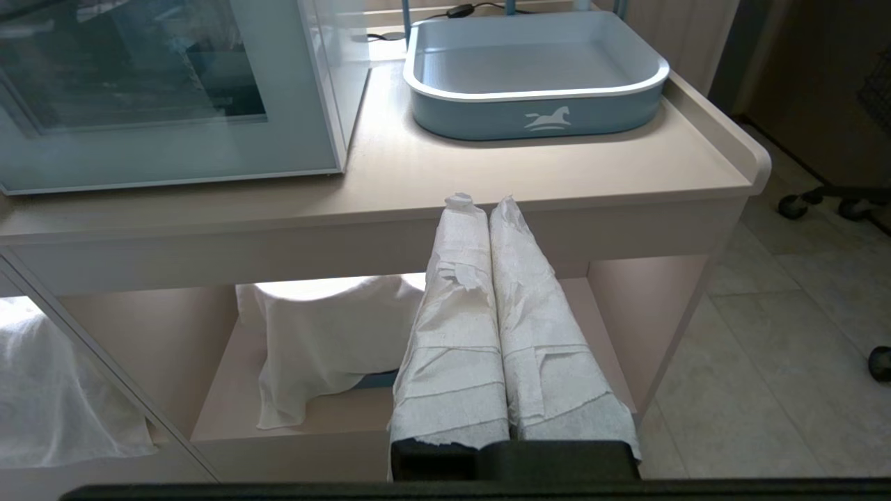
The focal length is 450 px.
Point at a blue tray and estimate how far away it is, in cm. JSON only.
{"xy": [536, 76], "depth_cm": 72.2}
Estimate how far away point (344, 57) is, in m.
0.553
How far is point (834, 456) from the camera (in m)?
1.152
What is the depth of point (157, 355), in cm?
75.0
